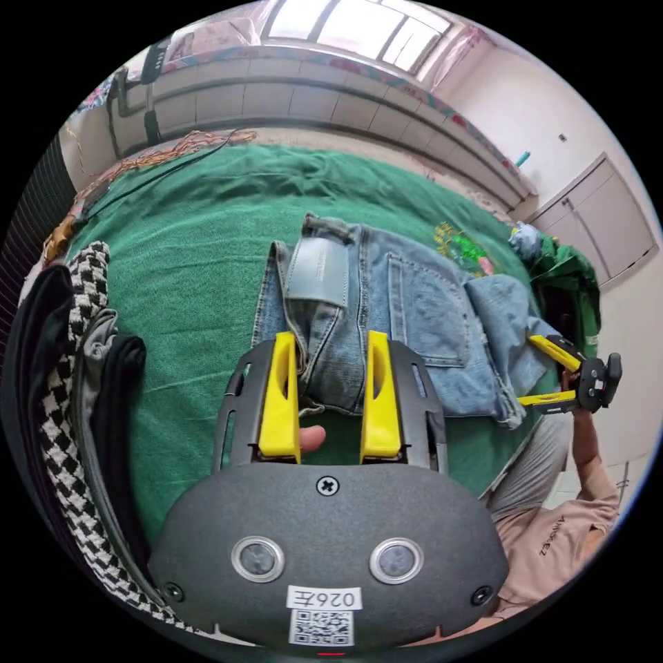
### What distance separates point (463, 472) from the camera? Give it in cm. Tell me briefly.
About 28.4 cm from the camera.

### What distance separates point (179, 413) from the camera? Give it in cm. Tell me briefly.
About 20.6 cm from the camera.

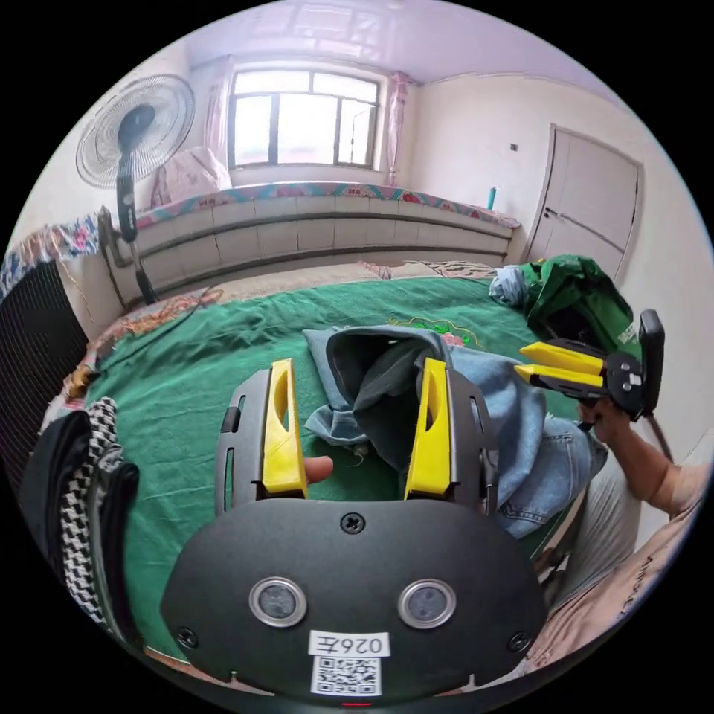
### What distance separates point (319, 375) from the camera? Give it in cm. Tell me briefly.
About 49.9 cm from the camera.

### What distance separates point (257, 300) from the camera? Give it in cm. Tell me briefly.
About 72.1 cm from the camera.

